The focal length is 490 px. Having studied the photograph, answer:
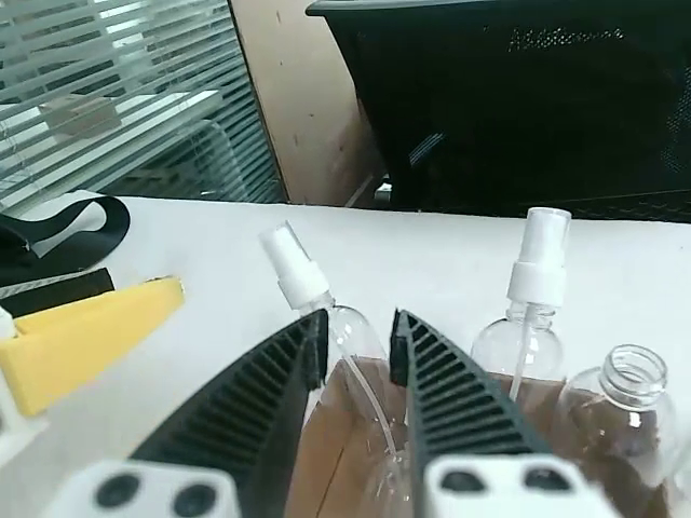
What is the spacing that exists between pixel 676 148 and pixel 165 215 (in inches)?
22.67

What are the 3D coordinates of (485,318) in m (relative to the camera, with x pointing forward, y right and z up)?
(0.358, 0.095, -0.044)

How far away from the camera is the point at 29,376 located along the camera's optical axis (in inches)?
5.54

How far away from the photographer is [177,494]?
0.233 ft

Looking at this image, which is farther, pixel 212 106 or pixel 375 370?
pixel 212 106

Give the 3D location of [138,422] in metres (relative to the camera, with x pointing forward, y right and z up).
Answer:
(0.334, -0.148, -0.111)

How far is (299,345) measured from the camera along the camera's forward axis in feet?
0.40

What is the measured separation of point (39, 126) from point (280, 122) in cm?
51.0

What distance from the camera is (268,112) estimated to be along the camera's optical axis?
111.0cm

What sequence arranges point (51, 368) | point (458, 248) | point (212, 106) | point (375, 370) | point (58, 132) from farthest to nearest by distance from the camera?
point (212, 106)
point (58, 132)
point (458, 248)
point (375, 370)
point (51, 368)

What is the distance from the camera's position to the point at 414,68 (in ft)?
1.74

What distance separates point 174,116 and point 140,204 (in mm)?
463

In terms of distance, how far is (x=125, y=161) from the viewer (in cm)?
92.5

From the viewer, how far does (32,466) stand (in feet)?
1.04

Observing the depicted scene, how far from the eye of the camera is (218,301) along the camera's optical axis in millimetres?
430

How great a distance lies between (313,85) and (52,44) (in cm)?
62.5

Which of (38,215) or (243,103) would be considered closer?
(38,215)

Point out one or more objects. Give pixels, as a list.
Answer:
- uncapped bottle (626, 394)
